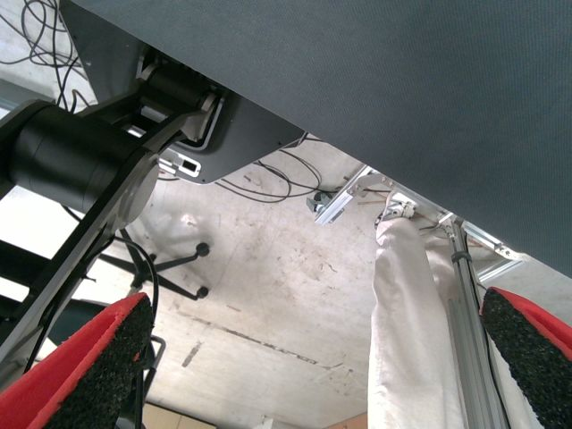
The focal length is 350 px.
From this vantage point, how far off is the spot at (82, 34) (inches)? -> Approx. 31.0 in.
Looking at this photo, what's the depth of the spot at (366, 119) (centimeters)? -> Approx. 18.8 cm.
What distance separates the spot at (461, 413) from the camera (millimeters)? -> Approx. 771 mm.
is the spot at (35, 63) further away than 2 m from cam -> No.
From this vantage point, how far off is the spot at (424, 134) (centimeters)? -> Approx. 18.8 cm.
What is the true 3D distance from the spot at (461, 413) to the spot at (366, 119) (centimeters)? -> Approx. 84.0 cm.
